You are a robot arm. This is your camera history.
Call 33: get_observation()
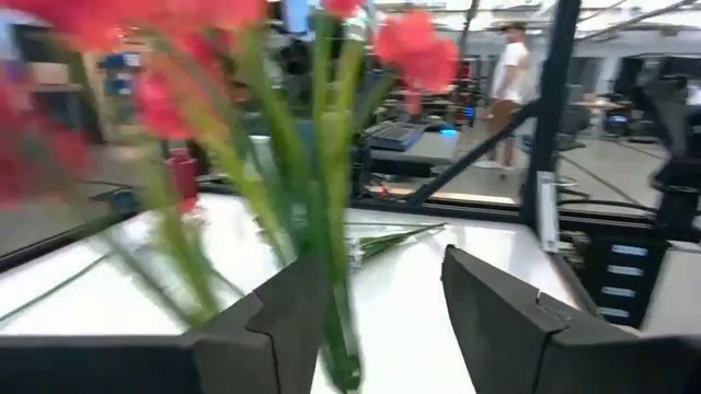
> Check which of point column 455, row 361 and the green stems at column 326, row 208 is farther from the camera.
point column 455, row 361
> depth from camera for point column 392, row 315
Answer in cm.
40.0
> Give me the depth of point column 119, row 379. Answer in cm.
3.6
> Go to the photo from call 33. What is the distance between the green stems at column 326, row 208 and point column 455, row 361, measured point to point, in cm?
28.9
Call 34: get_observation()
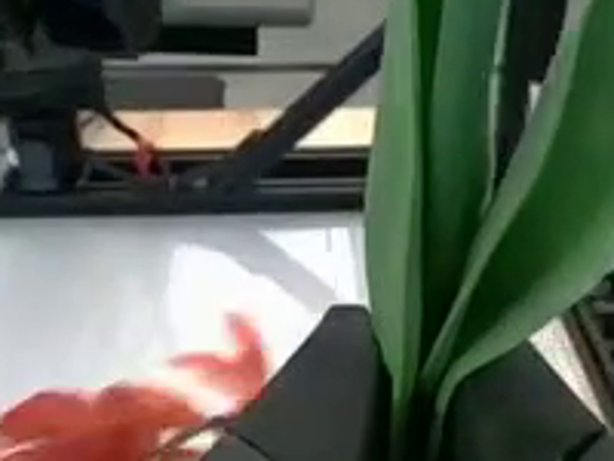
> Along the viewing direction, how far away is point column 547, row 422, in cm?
7.7
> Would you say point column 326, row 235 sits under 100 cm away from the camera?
yes
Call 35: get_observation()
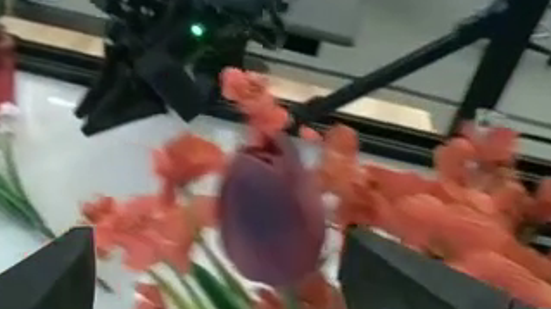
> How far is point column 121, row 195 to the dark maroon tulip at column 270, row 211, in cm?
49.0
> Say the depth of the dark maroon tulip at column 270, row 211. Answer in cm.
16.8
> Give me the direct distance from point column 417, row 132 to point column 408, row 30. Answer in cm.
311.2
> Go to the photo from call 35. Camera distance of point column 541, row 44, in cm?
396.2
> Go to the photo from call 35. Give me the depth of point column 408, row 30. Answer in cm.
381.8
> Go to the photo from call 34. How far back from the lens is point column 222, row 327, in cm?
64.3
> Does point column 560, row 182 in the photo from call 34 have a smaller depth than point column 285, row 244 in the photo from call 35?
yes
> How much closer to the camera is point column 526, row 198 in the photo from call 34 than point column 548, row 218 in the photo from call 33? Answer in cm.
50.5
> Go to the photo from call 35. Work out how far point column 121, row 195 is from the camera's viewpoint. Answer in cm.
62.4
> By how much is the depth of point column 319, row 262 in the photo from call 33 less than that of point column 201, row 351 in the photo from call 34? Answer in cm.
52.6
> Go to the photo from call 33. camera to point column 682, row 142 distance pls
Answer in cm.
57.3
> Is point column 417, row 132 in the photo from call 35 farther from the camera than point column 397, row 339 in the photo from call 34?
yes
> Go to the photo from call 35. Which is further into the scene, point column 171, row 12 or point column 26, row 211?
point column 26, row 211
